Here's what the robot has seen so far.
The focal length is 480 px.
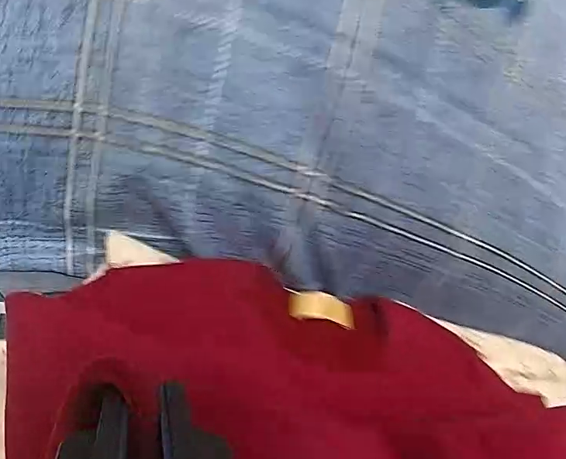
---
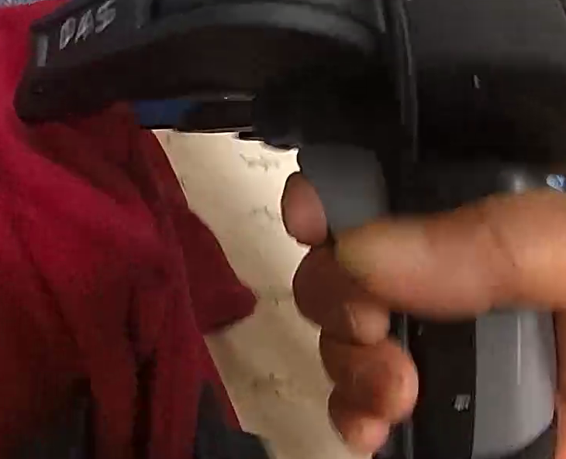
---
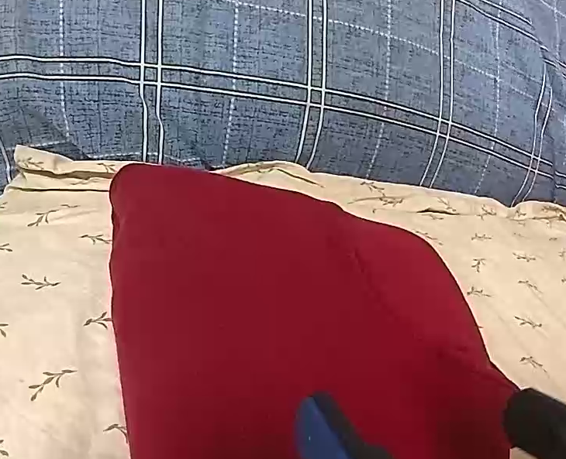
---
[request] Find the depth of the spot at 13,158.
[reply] About 34.7 cm.
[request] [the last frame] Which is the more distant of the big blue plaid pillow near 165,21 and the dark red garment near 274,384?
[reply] The big blue plaid pillow.
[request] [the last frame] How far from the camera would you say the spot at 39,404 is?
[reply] About 19.2 cm.
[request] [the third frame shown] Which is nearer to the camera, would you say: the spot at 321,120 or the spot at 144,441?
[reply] The spot at 144,441.
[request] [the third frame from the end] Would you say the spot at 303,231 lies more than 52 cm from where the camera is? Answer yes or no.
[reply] No.
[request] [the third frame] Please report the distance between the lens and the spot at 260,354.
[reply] About 18.2 cm.
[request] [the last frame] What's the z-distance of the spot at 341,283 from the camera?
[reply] About 23.3 cm.
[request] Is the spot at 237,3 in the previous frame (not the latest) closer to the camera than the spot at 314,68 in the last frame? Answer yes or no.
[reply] Yes.
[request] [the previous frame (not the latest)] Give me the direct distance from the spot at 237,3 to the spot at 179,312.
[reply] About 8.4 cm.
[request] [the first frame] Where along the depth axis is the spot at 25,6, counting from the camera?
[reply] About 22.2 cm.
